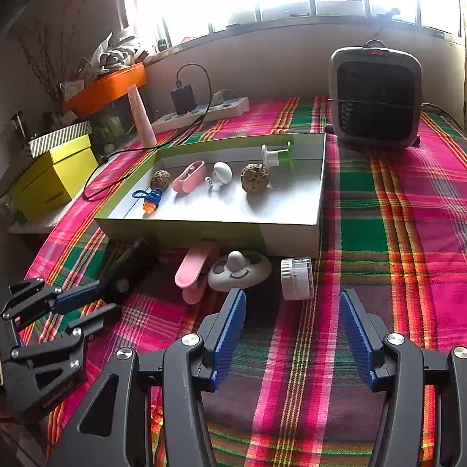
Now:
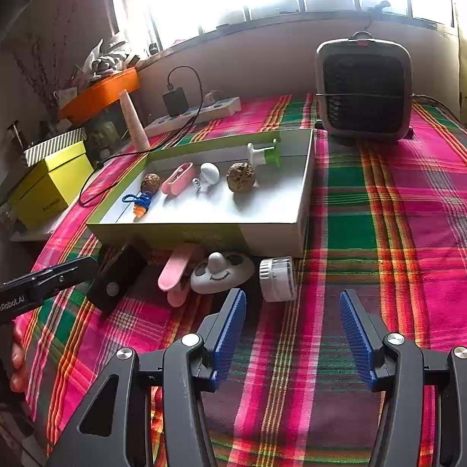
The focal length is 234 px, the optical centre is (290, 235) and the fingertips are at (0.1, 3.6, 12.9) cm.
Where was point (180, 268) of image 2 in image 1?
[198, 266]
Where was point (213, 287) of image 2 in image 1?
[231, 285]
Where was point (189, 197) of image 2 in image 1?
[201, 195]
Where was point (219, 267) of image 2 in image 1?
[239, 265]
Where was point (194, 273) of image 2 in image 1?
[212, 271]
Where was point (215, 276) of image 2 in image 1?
[235, 274]
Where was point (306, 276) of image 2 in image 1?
[322, 276]
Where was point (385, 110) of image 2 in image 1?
[395, 118]
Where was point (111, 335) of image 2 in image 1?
[120, 331]
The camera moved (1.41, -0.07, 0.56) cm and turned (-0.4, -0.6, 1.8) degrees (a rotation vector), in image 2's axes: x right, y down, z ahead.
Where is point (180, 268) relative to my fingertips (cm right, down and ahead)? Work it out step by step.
Match in image 1: (198, 266)
Lens distortion: too large to triangulate
Estimated depth ≈ 14.5 cm
Right of the camera ≈ -7.4 cm
Down from the camera ≈ 2.3 cm
From the fingertips = (right, down, depth) - fingertips = (-7.4, 2.3, 14.5) - (0.1, 3.6, 12.9) = (-7.5, -1.3, 1.6) cm
Between the fingers? no
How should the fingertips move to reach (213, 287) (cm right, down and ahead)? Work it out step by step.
Match in image 1: (231, 285)
Lens distortion: too large to triangulate
Estimated depth ≈ 13.6 cm
Right of the camera ≈ -4.8 cm
Down from the camera ≈ 3.2 cm
From the fingertips = (right, down, depth) - fingertips = (-4.8, 3.2, 13.6) - (0.1, 3.6, 12.9) = (-4.9, -0.4, 0.7) cm
Between the fingers? maybe
